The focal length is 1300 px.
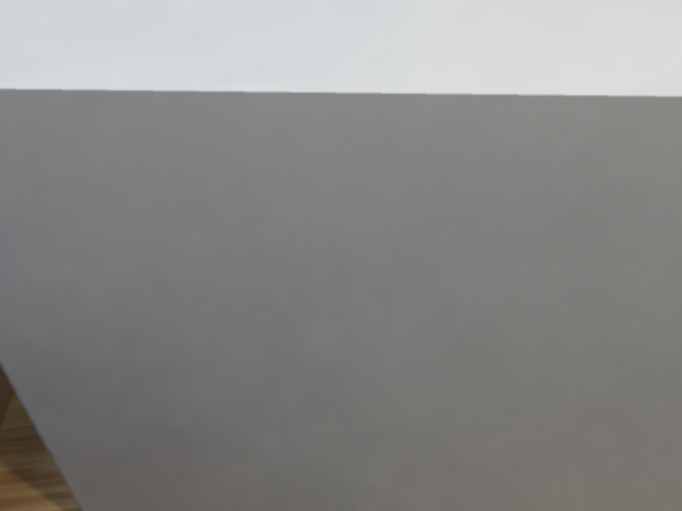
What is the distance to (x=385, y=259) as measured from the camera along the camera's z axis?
0.56 m

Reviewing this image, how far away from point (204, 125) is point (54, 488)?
0.40 m

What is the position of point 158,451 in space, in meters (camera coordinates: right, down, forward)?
(-0.100, 0.107, 0.712)

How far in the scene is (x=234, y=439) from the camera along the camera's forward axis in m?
0.69

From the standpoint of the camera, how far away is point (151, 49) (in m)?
0.52

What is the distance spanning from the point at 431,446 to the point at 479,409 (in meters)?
0.04

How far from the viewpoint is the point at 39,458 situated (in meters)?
0.84

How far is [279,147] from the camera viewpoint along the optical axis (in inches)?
20.17

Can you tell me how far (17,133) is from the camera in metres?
0.53

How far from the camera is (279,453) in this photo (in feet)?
2.28

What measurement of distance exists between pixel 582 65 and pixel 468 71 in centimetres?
4.2

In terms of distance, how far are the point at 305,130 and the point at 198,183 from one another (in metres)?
0.06

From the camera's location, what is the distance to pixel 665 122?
1.547 feet

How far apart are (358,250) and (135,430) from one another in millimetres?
209

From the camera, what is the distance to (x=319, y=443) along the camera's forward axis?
0.68m

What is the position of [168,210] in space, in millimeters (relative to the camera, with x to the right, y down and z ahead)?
(-73, -19, 552)

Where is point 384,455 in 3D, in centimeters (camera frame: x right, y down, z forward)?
(2.3, 10.5, 67.9)
